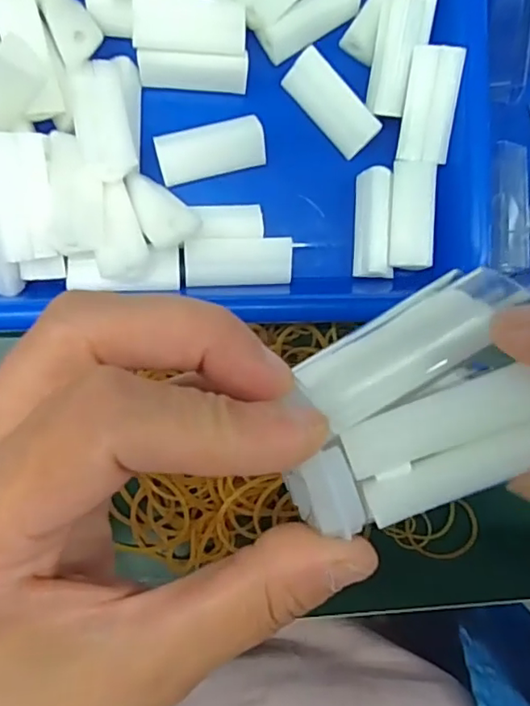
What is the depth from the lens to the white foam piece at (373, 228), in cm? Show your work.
Edge pixels: (373, 166), (372, 278)
Physical size across the view ≈ 4.9 cm
Apparent size = √((373 - 372)² + (278 - 166)²) = 112 px
Focal length ≈ 560 px
Depth = focal length × physical size / apparent size = 560 × 4.9 / 112 = 24.5 cm
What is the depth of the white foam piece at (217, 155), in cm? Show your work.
Edge pixels: (158, 163), (263, 138)
Physical size across the view ≈ 4.6 cm
Apparent size = √((263 - 158)² + (163 - 138)²) = 108 px
Depth = focal length × physical size / apparent size = 560 × 4.6 / 108 = 23.9 cm
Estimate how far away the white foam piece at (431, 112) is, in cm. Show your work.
Edge pixels: (440, 45), (421, 161)
Physical size across the view ≈ 5.0 cm
Apparent size = √((440 - 421)² + (161 - 45)²) = 118 px
Depth = focal length × physical size / apparent size = 560 × 5.0 / 118 = 23.7 cm
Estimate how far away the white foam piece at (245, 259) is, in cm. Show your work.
Edge pixels: (183, 263), (292, 261)
Physical size across the view ≈ 4.6 cm
Apparent size = √((292 - 183)² + (263 - 261)²) = 109 px
Depth = focal length × physical size / apparent size = 560 × 4.6 / 109 = 23.6 cm
